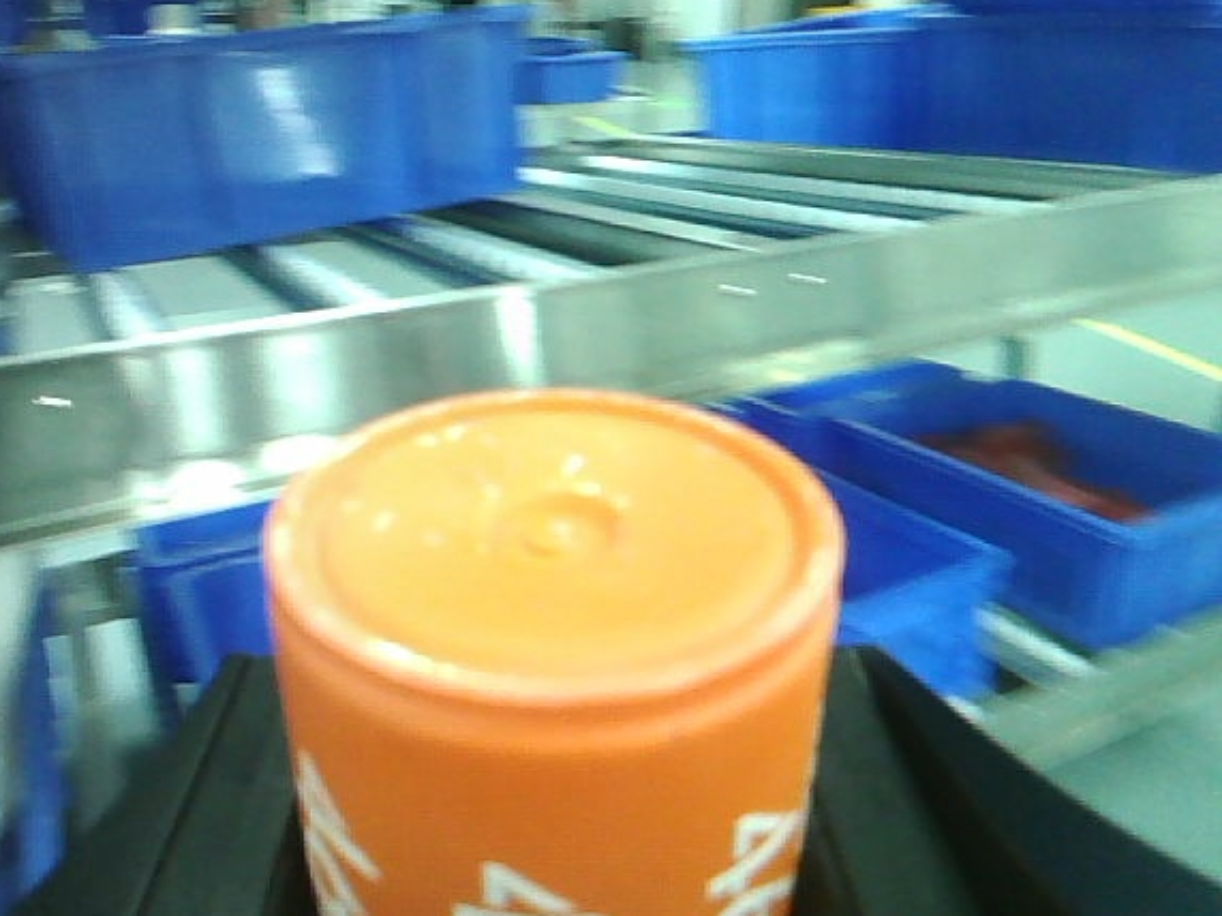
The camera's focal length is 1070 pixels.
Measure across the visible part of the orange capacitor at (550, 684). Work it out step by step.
Physical size ≈ 4.2 cm
Opposite edges: (279, 684), (827, 684)
Apparent size = 827 − 279 = 548 px
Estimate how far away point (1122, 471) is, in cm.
151.9
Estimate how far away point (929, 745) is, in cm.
9.1
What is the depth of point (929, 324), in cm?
84.1
